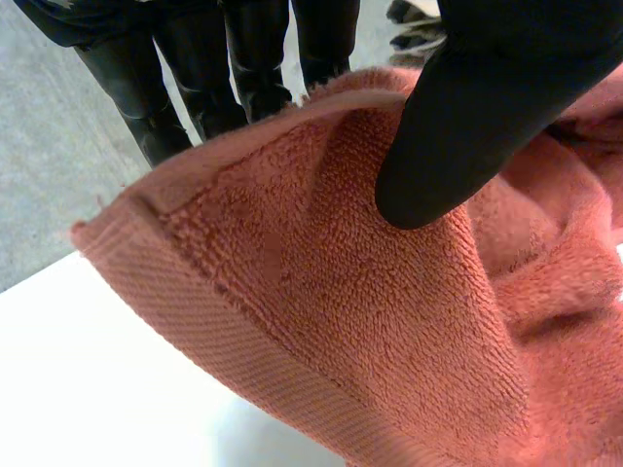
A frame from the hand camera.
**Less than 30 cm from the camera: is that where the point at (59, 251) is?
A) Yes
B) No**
B

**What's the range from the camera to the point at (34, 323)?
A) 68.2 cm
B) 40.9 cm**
B

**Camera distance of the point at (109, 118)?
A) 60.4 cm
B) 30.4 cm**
A

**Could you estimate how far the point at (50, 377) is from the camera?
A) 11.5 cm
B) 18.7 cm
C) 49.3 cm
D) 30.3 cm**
D

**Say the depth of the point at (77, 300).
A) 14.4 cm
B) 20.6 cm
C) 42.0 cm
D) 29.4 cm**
C

